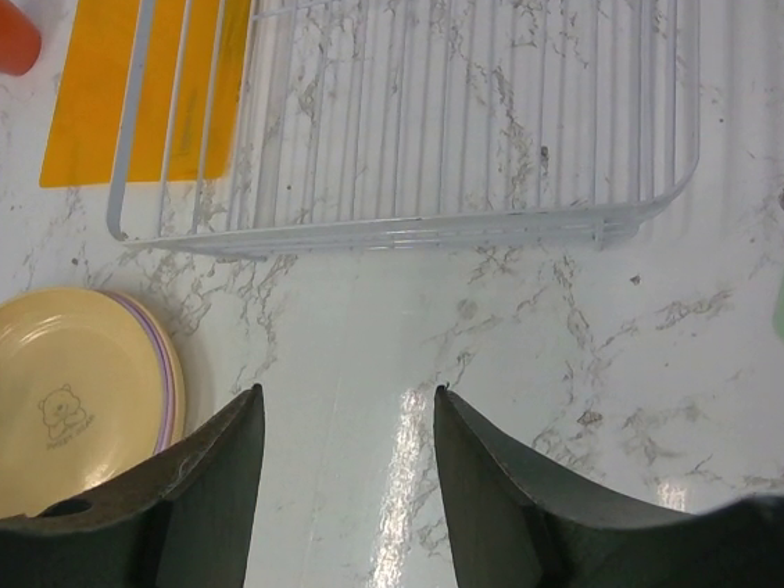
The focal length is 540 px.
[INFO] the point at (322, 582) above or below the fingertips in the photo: below
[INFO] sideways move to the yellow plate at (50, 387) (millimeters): left 248
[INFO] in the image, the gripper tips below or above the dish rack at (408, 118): below
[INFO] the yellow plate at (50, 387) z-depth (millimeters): 444
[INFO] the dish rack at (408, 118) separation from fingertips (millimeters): 290
